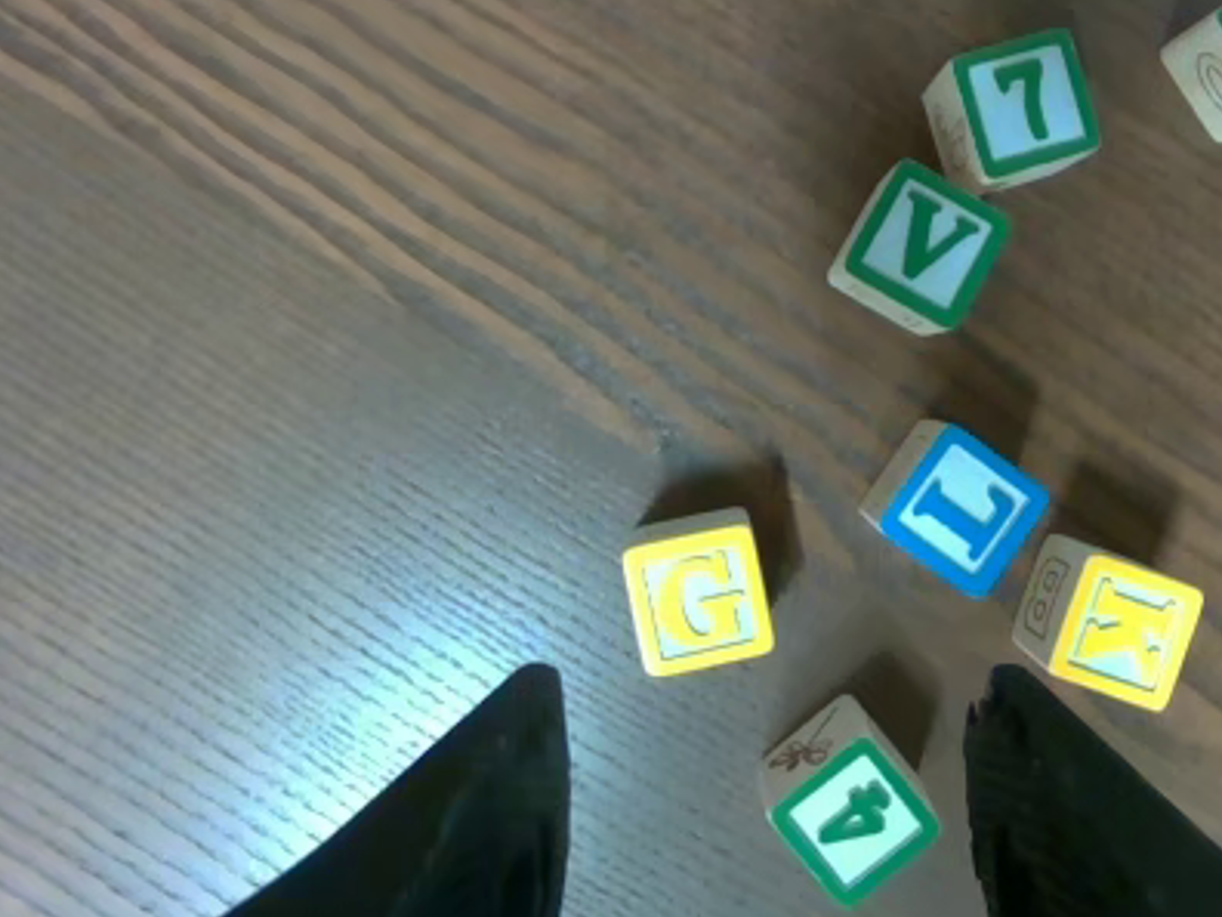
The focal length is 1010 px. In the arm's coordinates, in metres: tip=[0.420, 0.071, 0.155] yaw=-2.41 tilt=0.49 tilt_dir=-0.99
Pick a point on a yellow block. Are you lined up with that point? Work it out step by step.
Yellow block: at (1134, 612)
Where the gripper would land: (709, 535)
Offset right in the image ≈ 0.099 m
Offset up in the image ≈ -0.019 m
Image right, in the arm's axes = (cos(yaw), sin(yaw)) = (cos(-2.41), sin(-2.41)) = (-0.744, -0.668)
Image up, in the arm's axes = (-sin(yaw), cos(yaw)) = (0.668, -0.744)
Move = offset right × image right + offset up × image up = 0.099 × (-0.744, -0.668) + (-0.019) × (0.668, -0.744) = (-0.086, -0.052) m
Goal = tip + move = (0.420, 0.071) + (-0.086, -0.052) = (0.334, 0.019) m
Distance to move = √((-0.086)² + (-0.052)²) = 0.100 m
Lined up (within 0.02 m)? 0.100 ≥ 0.02, so no
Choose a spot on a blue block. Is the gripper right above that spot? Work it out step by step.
Blue block: at (970, 504)
Where the gripper would land: (709, 535)
Offset right in the image ≈ 0.060 m
Offset up in the image ≈ 0.007 m
Image right, in the arm's axes = (cos(yaw), sin(yaw)) = (cos(-2.41), sin(-2.41)) = (-0.744, -0.668)
Image up, in the arm's axes = (-sin(yaw), cos(yaw)) = (0.668, -0.744)
Move = offset right × image right + offset up × image up = 0.060 × (-0.744, -0.668) + 0.007 × (0.668, -0.744) = (-0.040, -0.045) m
Goal = tip + move = (0.420, 0.071) + (-0.040, -0.045) = (0.380, 0.026) m
Distance to move = √((-0.040)² + (-0.045)²) = 0.060 m
Lined up (within 0.02 m)? 0.060 ≥ 0.02, so no
